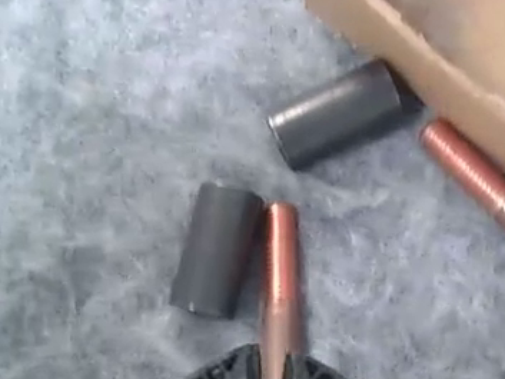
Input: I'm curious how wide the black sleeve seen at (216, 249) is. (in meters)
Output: Close to 0.021 meters.
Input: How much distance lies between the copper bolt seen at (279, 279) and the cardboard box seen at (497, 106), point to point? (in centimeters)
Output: I'd say 7.1 centimeters.
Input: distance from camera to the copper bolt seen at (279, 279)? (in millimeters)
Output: I'd say 178 millimeters.
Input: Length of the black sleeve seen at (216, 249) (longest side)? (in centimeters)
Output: close to 3.7 centimeters
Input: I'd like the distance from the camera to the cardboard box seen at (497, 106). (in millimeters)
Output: I'd estimate 150 millimeters.
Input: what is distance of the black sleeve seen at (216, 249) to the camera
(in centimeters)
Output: Looks like 17.8 centimeters.
